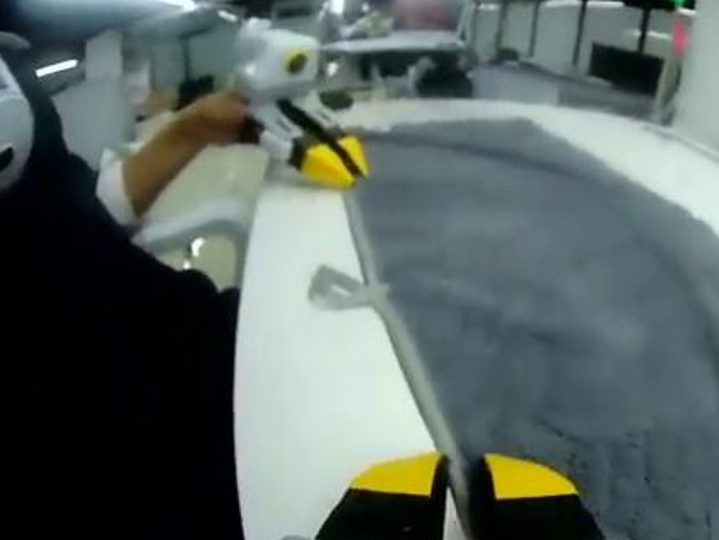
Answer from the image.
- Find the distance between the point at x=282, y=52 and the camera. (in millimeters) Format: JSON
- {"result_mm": 288}
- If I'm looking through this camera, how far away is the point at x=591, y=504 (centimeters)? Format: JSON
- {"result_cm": 8.4}
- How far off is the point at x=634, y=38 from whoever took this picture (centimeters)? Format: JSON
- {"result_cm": 240.4}
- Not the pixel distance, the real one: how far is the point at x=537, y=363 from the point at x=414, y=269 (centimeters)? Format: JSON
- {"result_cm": 8.7}
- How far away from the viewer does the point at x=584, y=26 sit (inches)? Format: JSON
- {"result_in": 117.9}
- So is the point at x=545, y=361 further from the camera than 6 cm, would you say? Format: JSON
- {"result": true}
